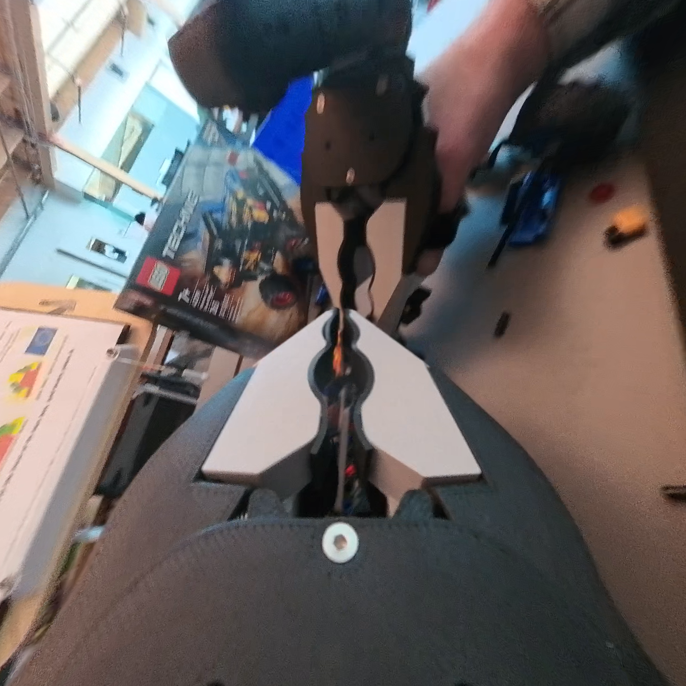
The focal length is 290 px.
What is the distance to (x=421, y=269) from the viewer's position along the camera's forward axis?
17.8 centimetres

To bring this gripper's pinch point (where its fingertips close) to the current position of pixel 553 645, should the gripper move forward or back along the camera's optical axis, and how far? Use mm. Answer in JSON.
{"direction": "back", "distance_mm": 113}

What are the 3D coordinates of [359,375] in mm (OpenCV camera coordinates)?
(6, 11, 102)

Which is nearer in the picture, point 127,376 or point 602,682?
point 602,682

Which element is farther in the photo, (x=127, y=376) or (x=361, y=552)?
(x=127, y=376)

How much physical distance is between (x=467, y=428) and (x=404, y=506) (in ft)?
0.092

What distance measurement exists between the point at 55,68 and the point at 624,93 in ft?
23.540

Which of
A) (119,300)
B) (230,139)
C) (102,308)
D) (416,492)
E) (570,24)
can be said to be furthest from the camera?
(230,139)

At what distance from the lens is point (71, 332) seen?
29.8 centimetres

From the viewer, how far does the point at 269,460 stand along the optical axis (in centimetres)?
6.6

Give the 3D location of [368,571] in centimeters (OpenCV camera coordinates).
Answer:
(0.4, 3.6, 4.6)

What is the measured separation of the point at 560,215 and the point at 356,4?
0.162 m

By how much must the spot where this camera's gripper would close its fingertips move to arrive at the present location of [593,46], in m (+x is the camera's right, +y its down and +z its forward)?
(0.144, -0.155, 0.013)

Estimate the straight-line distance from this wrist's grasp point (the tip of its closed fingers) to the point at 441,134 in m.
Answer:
0.116

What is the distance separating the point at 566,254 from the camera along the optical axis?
0.175m

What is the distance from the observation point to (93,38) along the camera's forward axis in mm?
4501

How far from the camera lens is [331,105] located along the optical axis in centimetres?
16.0

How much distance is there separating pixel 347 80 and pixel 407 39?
3.2cm

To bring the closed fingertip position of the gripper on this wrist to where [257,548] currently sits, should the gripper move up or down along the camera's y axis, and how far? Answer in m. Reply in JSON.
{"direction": "down", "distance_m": 0.050}

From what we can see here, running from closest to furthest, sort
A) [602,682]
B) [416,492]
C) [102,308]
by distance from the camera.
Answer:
[602,682] < [416,492] < [102,308]

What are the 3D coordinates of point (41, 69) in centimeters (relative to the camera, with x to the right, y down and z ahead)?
(-388.2, -351.9, 370.3)

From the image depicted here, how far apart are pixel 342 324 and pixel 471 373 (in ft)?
0.357

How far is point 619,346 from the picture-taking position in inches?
5.62

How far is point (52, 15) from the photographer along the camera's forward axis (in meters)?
3.916

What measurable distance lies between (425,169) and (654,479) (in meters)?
0.170

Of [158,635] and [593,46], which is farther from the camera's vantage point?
[593,46]

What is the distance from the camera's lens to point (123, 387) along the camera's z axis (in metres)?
0.287
